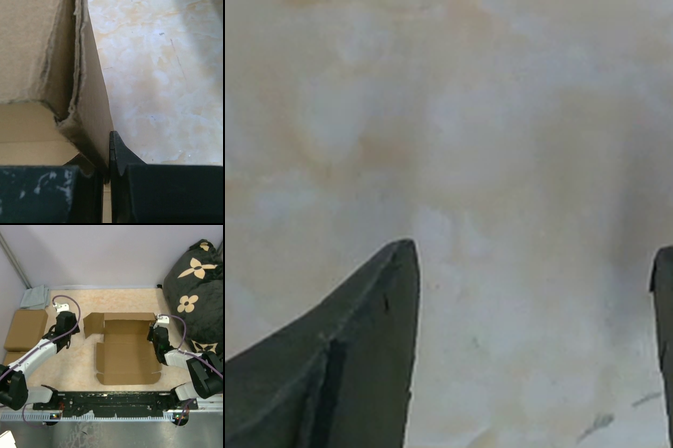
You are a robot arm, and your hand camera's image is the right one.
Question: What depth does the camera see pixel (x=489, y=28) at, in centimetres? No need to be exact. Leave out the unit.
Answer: 28

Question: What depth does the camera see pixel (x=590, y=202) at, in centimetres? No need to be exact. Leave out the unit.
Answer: 28

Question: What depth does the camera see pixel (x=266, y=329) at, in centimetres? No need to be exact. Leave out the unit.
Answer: 28

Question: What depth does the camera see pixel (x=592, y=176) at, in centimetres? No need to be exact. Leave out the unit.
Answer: 28

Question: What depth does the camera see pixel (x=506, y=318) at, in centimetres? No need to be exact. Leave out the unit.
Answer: 28

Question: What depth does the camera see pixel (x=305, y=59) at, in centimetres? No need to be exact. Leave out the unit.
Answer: 28

